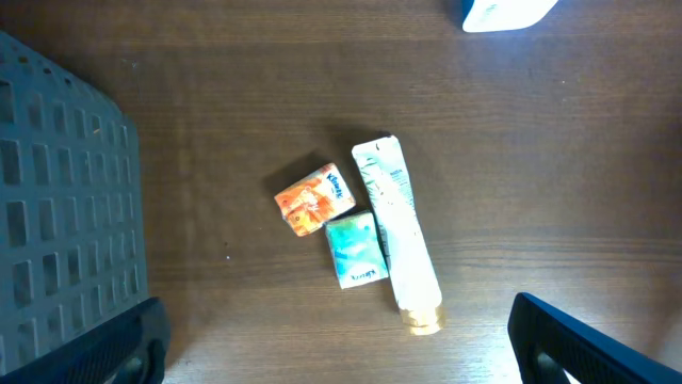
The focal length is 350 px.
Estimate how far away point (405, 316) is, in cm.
36.6
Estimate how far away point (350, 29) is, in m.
0.394
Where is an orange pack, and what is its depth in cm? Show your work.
Position in the image: (315, 198)
Opposite edges: (284, 219), (344, 183)
Span in pixels = sqrt((344 - 284)**2 + (219 - 183)**2) = 70 px
Actual span ~ 7.6 cm
Distance = focal length * actual span / span in pixels = 350 * 7.6 / 70 = 38.0 cm
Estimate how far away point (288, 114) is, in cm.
39.4
